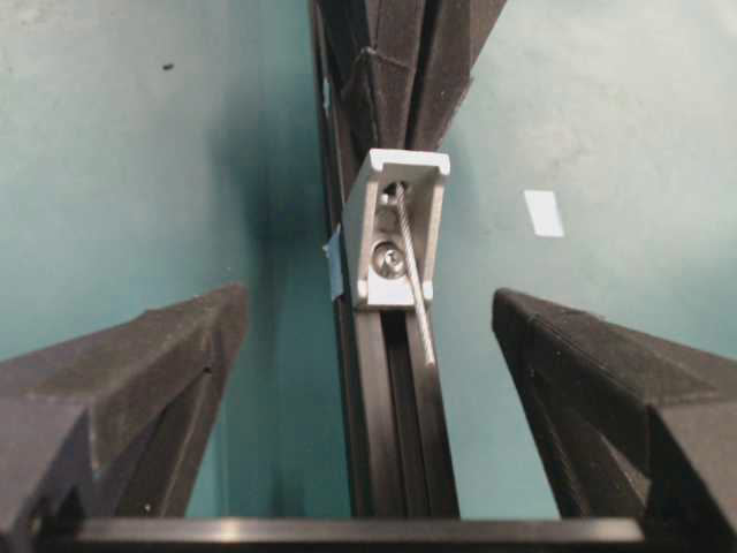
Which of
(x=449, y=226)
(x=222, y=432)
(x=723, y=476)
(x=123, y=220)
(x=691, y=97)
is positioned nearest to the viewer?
(x=723, y=476)

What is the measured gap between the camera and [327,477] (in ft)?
0.618

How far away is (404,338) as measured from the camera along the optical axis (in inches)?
6.91

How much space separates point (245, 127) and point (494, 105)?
3.58 inches

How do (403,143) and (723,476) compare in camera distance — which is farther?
(403,143)

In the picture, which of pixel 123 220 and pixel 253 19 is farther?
pixel 253 19

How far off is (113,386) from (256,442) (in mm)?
98

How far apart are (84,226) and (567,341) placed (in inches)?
5.57

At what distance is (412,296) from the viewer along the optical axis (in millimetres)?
173

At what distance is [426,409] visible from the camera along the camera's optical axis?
0.164m

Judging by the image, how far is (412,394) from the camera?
168mm

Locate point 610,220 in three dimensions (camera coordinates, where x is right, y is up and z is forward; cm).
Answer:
(8.7, 1.7, 24.9)

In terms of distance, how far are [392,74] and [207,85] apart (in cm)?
9.5

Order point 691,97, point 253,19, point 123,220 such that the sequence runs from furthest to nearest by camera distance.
point 691,97 > point 253,19 > point 123,220

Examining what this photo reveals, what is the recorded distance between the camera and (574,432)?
13.4cm

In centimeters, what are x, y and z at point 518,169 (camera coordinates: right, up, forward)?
(5.6, 3.5, 25.2)

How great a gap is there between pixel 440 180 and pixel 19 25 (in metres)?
0.158

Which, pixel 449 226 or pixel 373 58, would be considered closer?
pixel 373 58

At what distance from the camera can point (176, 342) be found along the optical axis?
0.119 metres

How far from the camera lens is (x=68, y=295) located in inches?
7.76

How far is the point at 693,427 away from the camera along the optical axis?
90mm

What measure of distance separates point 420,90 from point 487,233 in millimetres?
81

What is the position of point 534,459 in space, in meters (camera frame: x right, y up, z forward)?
(0.050, -0.052, 0.203)
